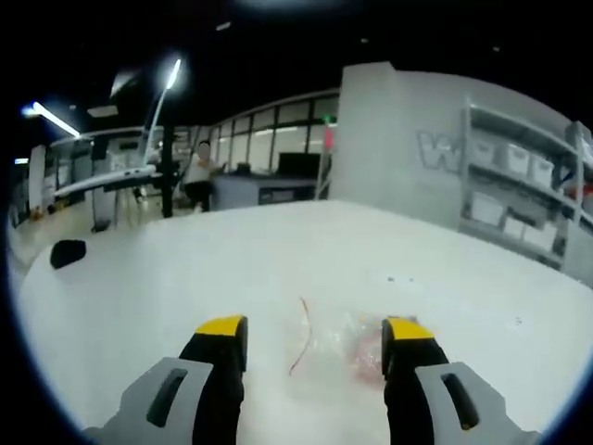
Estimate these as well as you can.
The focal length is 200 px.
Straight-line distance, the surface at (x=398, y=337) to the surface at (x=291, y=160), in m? About 3.177 metres.
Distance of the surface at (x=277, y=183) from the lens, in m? About 2.148 metres.
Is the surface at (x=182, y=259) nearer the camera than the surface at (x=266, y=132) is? Yes.
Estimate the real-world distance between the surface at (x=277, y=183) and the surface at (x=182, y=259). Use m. About 1.984 metres.
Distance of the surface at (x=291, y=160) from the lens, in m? About 3.015 metres.
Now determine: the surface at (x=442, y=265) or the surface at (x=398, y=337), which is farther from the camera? The surface at (x=442, y=265).
